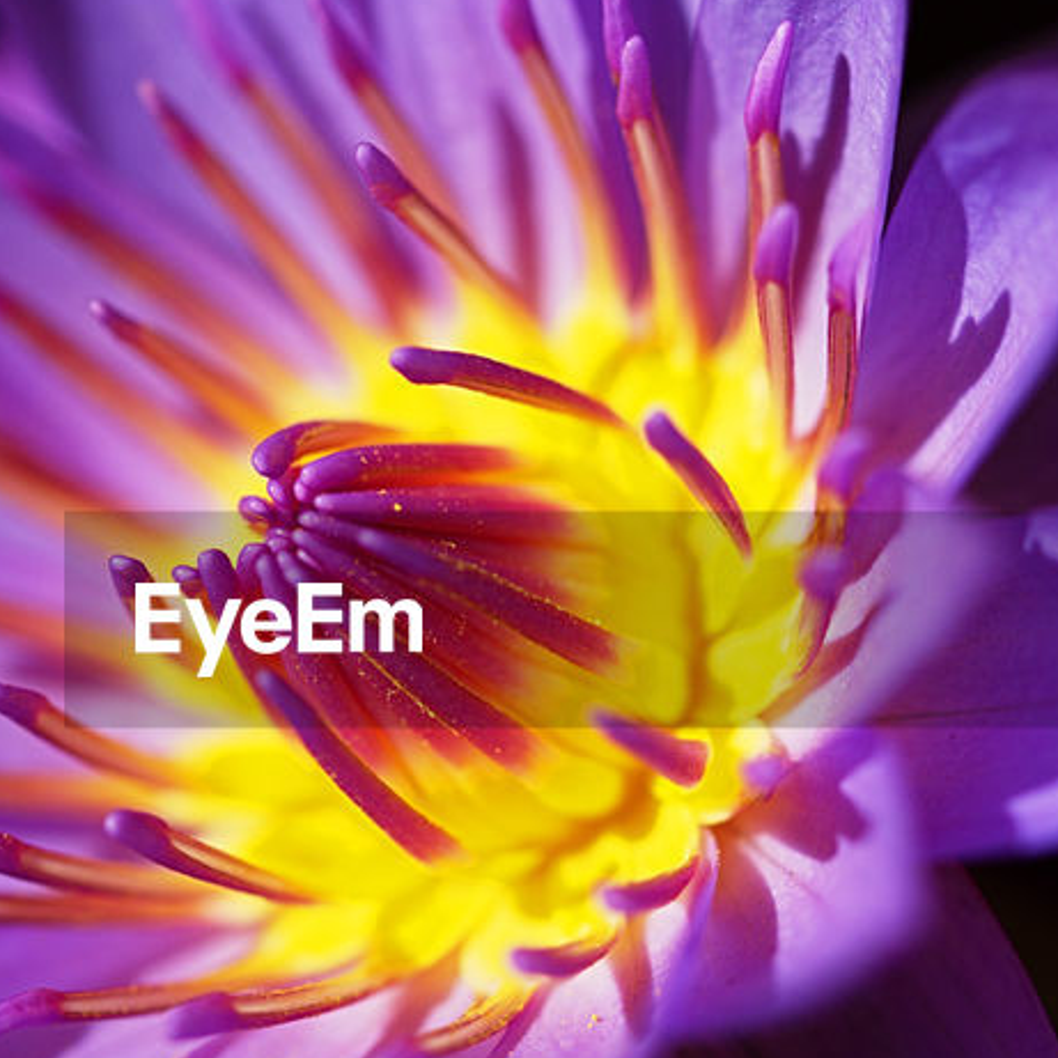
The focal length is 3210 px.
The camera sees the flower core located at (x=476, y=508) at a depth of 0.13 meters.
